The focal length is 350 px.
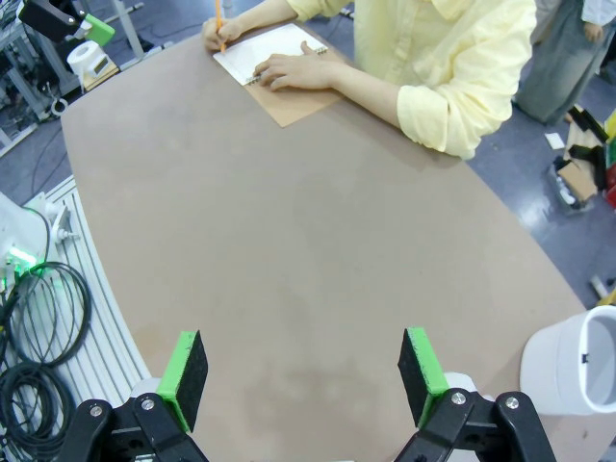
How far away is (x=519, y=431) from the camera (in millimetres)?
71

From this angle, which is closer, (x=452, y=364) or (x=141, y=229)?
(x=452, y=364)

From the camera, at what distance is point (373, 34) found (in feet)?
2.177

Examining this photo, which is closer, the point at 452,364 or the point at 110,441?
the point at 110,441

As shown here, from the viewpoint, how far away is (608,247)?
4.813ft

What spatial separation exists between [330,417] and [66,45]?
2545mm

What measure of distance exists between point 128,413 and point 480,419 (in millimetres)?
103

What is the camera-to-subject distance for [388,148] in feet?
1.854

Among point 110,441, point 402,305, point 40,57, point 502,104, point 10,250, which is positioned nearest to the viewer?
point 110,441

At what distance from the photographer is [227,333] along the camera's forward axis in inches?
17.50

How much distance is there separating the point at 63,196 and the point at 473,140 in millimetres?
880

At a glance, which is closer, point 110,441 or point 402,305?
point 110,441

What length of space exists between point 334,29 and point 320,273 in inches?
84.16

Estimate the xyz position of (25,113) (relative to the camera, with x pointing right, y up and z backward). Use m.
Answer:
(-1.977, 0.888, -1.748)

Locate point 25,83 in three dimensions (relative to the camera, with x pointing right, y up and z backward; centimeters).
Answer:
(-175.9, 97.6, -149.3)

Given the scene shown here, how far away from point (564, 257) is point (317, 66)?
1.600 m

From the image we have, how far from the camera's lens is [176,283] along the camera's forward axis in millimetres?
472

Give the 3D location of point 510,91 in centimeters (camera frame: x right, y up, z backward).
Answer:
(33.7, 24.8, -48.1)

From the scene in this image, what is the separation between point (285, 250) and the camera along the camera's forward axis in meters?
0.493

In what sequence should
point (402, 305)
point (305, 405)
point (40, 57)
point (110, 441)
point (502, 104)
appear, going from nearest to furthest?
point (110, 441) < point (305, 405) < point (402, 305) < point (502, 104) < point (40, 57)

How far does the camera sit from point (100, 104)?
0.627 metres

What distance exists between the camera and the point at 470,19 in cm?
46.3

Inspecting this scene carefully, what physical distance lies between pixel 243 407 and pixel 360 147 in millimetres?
433
